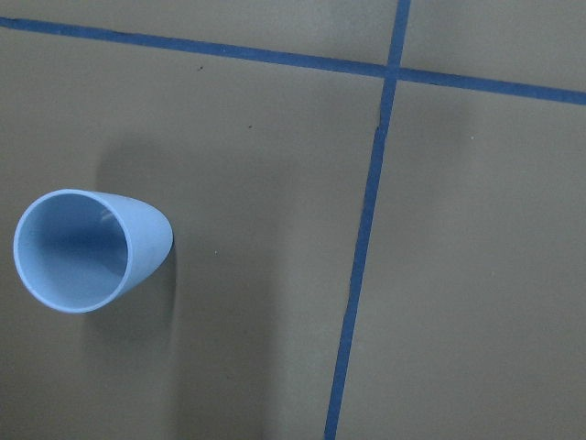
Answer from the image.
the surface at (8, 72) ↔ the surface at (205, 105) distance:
179 millimetres
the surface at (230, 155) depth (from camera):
359 millimetres
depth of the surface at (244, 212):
361 millimetres
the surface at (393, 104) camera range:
347 millimetres
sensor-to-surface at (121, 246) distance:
361 millimetres
